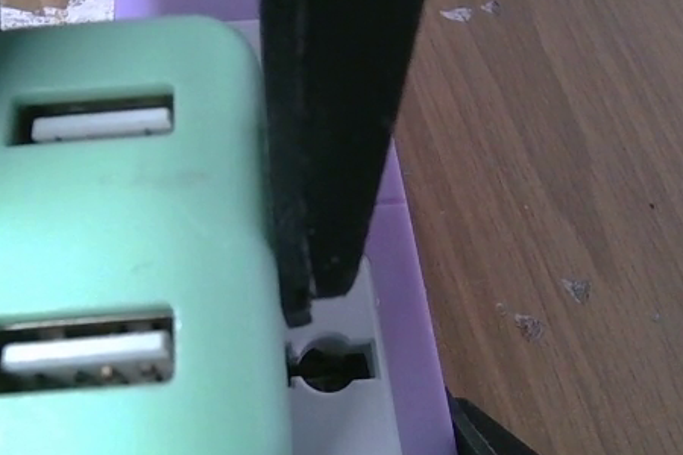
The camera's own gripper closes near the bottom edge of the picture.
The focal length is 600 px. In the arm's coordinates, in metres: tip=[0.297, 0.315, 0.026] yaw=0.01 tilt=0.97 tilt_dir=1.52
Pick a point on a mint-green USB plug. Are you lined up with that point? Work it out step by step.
Mint-green USB plug: at (82, 395)
Going straight down, the gripper lands at: (272, 435)
Gap right in the picture ≈ -0.016 m
Gap up in the picture ≈ -0.009 m (measured in the arm's xy plane; from this camera angle, the point appears above the landing spot)
Picture right, in the arm's axes = (cos(yaw), sin(yaw)) = (cos(0.01), sin(0.01)) = (1.000, 0.010)
Picture up, in the arm's axes = (-sin(yaw), cos(yaw)) = (-0.010, 1.000)
Move = gap right * picture right + gap up * picture up = -0.016 * (1.000, 0.010) + (-0.009) * (-0.010, 1.000) = (-0.016, -0.009) m
Target = tip + move = (0.297, 0.315) + (-0.016, -0.009) = (0.281, 0.306) m
Distance to move = sqrt((-0.016)^2 + (-0.009)^2) = 0.018 m
Lined up (within 0.02 m)? 0.018 < 0.02, so yes
